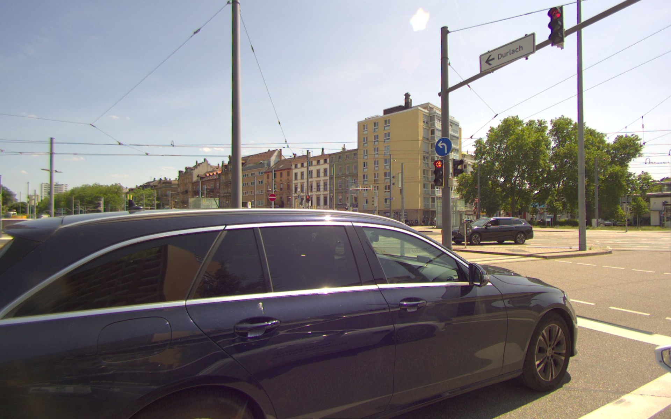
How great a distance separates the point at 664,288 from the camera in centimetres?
708

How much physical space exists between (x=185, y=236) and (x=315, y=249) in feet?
4.65

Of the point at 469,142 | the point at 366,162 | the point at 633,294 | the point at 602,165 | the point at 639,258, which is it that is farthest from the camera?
the point at 366,162

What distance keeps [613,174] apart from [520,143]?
65.6 feet

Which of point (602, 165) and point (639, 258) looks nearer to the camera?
point (639, 258)

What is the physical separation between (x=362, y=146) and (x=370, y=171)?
242 inches

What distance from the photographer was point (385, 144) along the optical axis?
7381 centimetres

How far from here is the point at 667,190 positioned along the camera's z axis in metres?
77.2

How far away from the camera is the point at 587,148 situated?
60.7 m

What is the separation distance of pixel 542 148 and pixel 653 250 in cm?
5238

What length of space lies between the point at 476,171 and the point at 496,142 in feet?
43.9

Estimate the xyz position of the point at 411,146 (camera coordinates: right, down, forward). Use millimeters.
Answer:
(14790, -12542, 68889)

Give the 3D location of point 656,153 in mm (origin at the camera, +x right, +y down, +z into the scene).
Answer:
(20563, -3673, 22247)

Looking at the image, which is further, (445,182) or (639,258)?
(445,182)

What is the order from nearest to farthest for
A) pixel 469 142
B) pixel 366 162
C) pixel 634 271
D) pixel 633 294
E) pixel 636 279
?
1. pixel 633 294
2. pixel 636 279
3. pixel 634 271
4. pixel 469 142
5. pixel 366 162

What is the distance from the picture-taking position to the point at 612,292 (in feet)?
21.8

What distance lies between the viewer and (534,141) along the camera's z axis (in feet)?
194

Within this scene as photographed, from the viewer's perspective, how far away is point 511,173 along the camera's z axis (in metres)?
67.6

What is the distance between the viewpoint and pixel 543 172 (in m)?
60.7

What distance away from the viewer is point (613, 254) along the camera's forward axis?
13.1m

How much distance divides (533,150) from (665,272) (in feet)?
191

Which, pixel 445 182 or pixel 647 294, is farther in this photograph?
pixel 445 182

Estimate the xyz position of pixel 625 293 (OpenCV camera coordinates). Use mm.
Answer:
(5519, 1498, 6599)
